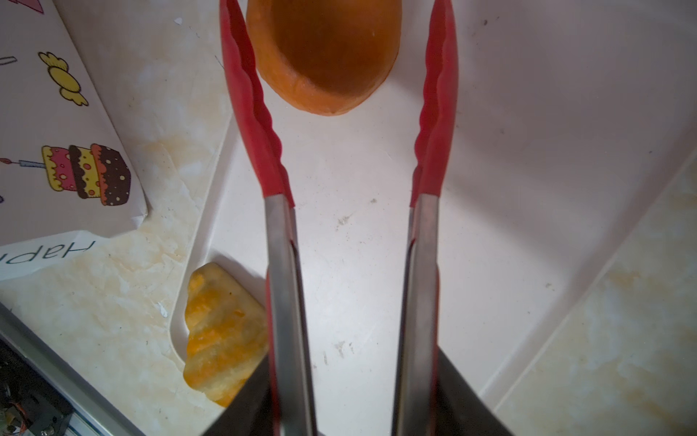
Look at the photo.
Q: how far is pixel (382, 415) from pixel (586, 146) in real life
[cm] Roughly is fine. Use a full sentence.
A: Measured point to point, pixel (586, 146) and pixel (382, 415) are 24 cm apart.
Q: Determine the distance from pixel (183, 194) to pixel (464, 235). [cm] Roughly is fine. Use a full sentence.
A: Taking depth into account, pixel (183, 194) and pixel (464, 235) are 24 cm apart.
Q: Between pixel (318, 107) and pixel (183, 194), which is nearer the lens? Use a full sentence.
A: Between pixel (183, 194) and pixel (318, 107), the one that comes first in depth is pixel (318, 107).
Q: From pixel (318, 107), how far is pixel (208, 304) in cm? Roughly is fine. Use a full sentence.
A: From pixel (318, 107) to pixel (208, 304) it is 16 cm.
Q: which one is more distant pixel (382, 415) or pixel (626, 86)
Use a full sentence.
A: When pixel (382, 415) and pixel (626, 86) are compared by camera distance, the farther is pixel (382, 415).
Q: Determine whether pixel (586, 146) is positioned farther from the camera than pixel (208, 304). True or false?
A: false
